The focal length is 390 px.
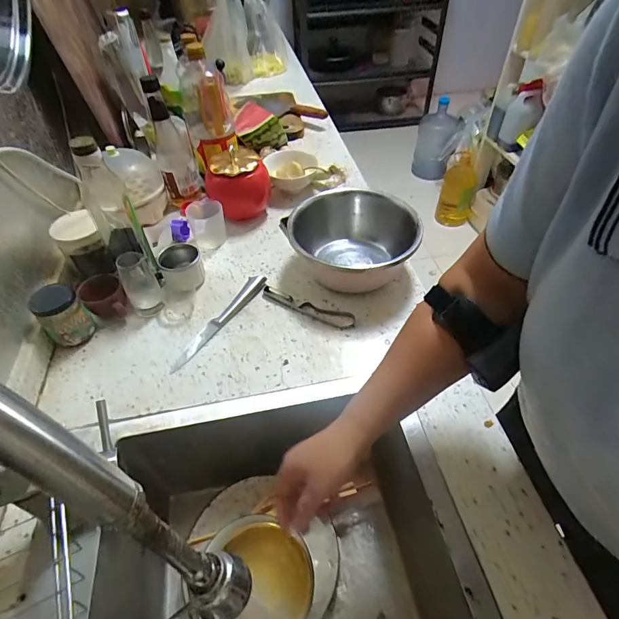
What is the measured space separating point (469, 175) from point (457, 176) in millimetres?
59

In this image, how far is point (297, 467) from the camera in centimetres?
38.9

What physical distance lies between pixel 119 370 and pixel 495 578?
52.0 cm

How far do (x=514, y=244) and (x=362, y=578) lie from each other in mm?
485

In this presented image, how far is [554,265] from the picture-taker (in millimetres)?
271

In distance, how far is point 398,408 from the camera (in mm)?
384

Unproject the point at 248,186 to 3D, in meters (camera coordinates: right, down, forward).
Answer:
(-0.118, -0.236, 0.746)

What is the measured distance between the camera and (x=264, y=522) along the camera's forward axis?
50.2cm

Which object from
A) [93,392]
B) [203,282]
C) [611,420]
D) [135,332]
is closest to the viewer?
[611,420]

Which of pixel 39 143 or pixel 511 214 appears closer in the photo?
pixel 511 214

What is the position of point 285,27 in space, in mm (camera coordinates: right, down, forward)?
(-150, -1752, 2420)

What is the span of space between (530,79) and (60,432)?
6.747ft

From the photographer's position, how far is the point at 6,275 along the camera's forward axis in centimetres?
53.5

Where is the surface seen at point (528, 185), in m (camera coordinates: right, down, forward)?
(0.160, -0.091, 0.285)

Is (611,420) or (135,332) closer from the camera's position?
(611,420)

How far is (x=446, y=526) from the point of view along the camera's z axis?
1.335ft

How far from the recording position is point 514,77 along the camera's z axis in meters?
1.636

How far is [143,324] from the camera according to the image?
622 millimetres

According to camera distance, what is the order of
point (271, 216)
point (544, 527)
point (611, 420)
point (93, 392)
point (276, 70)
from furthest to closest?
point (276, 70)
point (271, 216)
point (93, 392)
point (544, 527)
point (611, 420)

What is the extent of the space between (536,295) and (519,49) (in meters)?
1.784

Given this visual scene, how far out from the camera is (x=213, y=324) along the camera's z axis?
0.610 m

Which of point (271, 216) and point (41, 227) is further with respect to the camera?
point (271, 216)

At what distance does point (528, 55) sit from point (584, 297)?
5.945 feet
